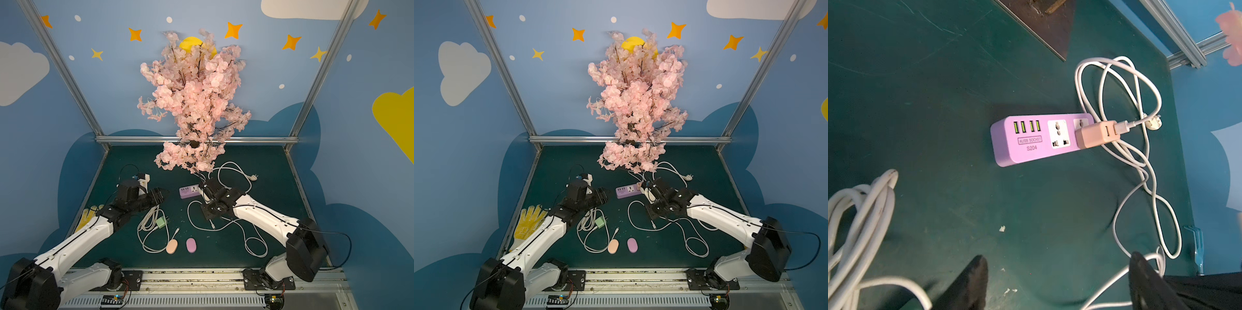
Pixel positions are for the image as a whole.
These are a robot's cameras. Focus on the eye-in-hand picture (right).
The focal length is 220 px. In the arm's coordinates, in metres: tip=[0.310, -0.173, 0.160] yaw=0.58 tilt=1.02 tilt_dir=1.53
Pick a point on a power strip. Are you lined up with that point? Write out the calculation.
Power strip: at (1037, 140)
Going straight down, the gripper lands at: (946, 230)
Offset right in the image ≈ 0.076 m
Offset up in the image ≈ 0.087 m
Image right, in the arm's axes = (cos(yaw), sin(yaw)) = (cos(0.58), sin(0.58)) = (0.836, 0.548)
Image up, in the arm's axes = (-sin(yaw), cos(yaw)) = (-0.548, 0.836)
Move = offset right · image right + offset up · image up = 0.076 · (0.836, 0.548) + 0.087 · (-0.548, 0.836) = (0.016, 0.114) m
New position = tip + move = (0.310, -0.173) + (0.016, 0.114) = (0.326, -0.059) m
Length of the move = √(0.016² + 0.114²) = 0.115 m
Lined up (within 0.02 m)? 0.115 ≥ 0.02, so no
